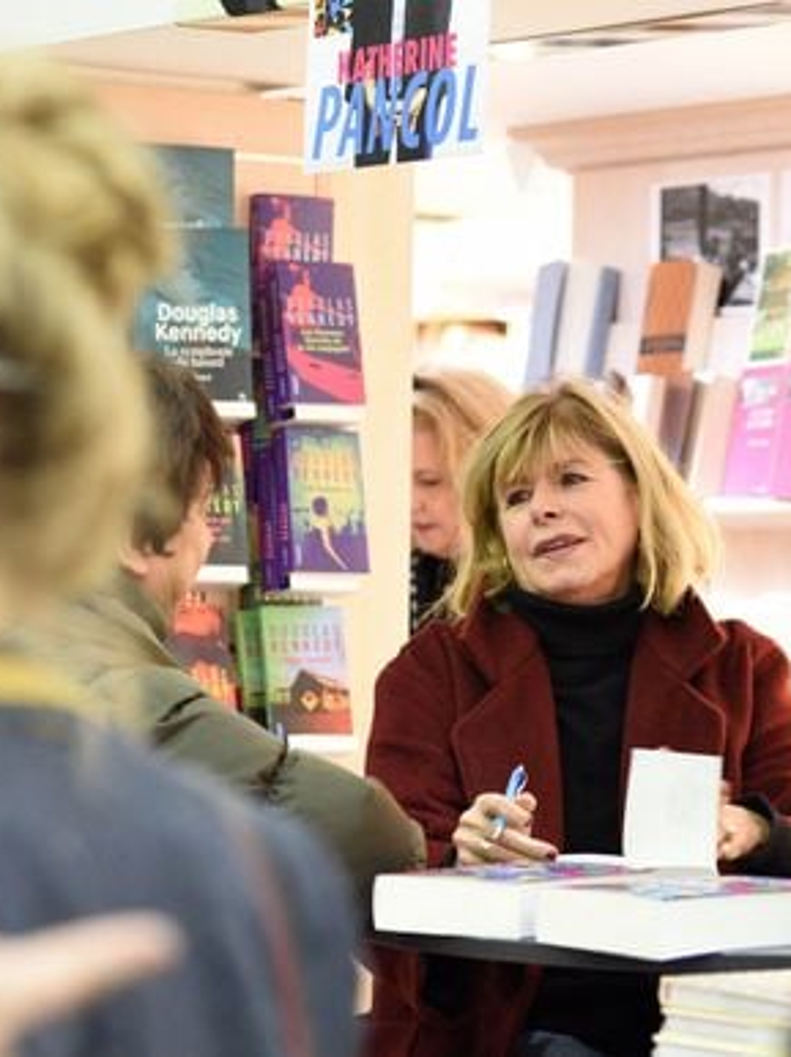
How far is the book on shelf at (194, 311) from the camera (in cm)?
596.1
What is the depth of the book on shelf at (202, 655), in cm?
603.1
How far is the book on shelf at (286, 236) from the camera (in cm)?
621.5
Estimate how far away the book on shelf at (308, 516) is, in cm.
612.1
